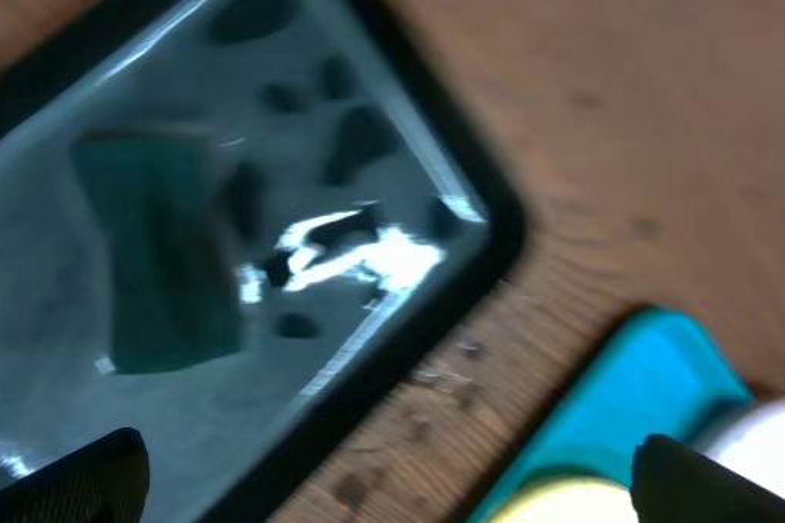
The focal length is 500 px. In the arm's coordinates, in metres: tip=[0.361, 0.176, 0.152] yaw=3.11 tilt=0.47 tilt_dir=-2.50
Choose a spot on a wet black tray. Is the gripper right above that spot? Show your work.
Wet black tray: at (225, 141)
Spot straight below the gripper: (269, 299)
Offset right in the picture ≈ -0.016 m
Offset up in the picture ≈ 0.070 m
Picture right, in the arm's axes = (cos(yaw), sin(yaw)) = (cos(3.11), sin(3.11)) = (-1.000, 0.032)
Picture up, in the arm's axes = (-sin(yaw), cos(yaw)) = (-0.032, -1.000)
Move = offset right · picture right + offset up · picture up = -0.016 · (-1.000, 0.032) + 0.070 · (-0.032, -1.000) = (0.014, -0.071) m
Target = tip + move = (0.361, 0.176) + (0.014, -0.071) = (0.375, 0.105) m
Length of the move = √(0.014² + (-0.071)²) = 0.072 m
Lined up (within 0.02 m)? 0.072 ≥ 0.02, so no
